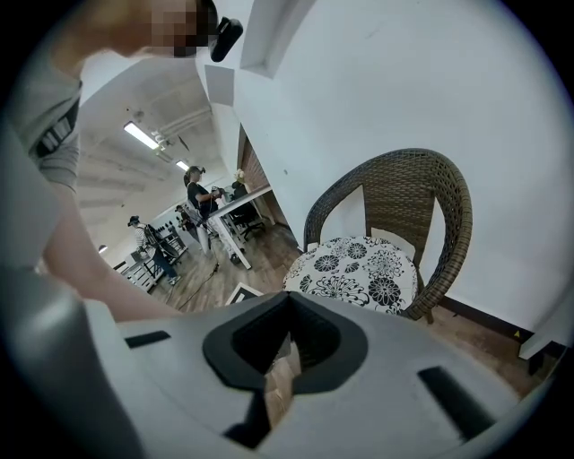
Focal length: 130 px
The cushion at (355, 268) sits 39 centimetres from the camera.
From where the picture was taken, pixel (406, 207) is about 32 centimetres away.
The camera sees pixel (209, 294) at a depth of 137 centimetres.
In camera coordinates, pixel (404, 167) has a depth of 29 centimetres.
